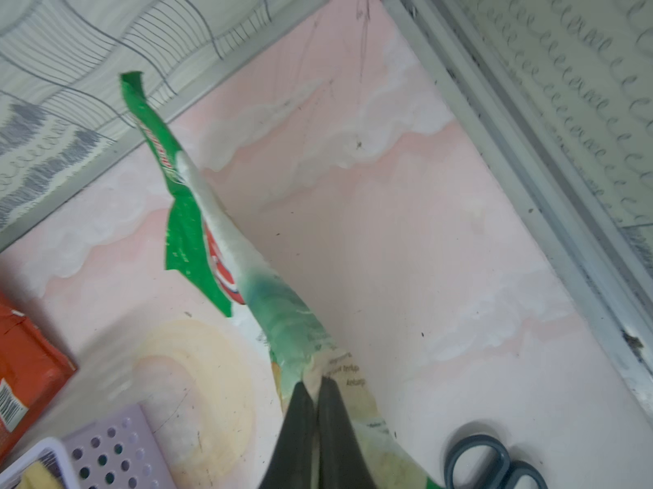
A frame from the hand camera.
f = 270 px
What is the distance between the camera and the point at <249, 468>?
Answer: ~25.7 cm
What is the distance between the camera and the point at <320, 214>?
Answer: ~25.6 cm
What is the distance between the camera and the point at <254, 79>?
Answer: ~27.8 cm
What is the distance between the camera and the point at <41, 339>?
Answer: ~30.1 cm
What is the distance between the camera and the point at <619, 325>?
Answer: ~22.4 cm
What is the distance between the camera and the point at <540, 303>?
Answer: ~22.1 cm
